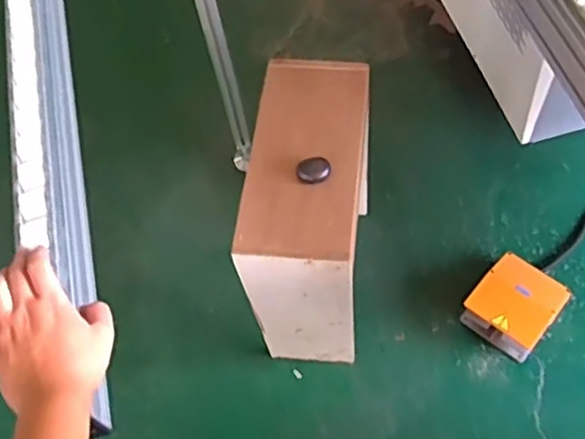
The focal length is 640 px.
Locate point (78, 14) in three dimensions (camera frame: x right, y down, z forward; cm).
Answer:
(-60.3, -57.9, 185.3)

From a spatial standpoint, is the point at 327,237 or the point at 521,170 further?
the point at 521,170

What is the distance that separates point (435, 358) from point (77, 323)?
119.7cm

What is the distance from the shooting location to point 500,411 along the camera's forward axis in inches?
61.54

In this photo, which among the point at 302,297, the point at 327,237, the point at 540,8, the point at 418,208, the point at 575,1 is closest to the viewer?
the point at 575,1

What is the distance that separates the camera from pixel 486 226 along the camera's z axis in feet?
6.006

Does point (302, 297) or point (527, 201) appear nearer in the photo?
point (302, 297)

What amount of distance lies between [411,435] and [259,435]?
14.46 inches

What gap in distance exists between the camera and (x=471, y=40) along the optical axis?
2.004m

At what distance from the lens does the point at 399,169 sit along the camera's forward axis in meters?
1.939

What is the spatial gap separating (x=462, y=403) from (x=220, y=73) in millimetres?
1018

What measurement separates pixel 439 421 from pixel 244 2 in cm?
191.8

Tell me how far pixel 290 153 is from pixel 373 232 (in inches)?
25.19

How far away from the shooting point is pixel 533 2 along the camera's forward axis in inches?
35.96

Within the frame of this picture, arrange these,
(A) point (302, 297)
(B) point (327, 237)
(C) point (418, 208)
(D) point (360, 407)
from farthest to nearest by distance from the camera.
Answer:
(C) point (418, 208), (D) point (360, 407), (A) point (302, 297), (B) point (327, 237)

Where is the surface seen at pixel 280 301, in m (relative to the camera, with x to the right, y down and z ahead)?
(-0.023, 0.164, 1.289)

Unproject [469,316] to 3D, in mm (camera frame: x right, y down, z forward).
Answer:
(460, 252, 1636)

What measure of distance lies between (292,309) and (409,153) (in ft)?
2.716

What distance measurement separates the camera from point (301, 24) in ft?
7.593

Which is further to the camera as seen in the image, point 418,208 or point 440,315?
point 418,208

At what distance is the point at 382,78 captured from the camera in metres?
2.304

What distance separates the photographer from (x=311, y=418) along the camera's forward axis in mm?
1549

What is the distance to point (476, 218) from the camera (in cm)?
182.7
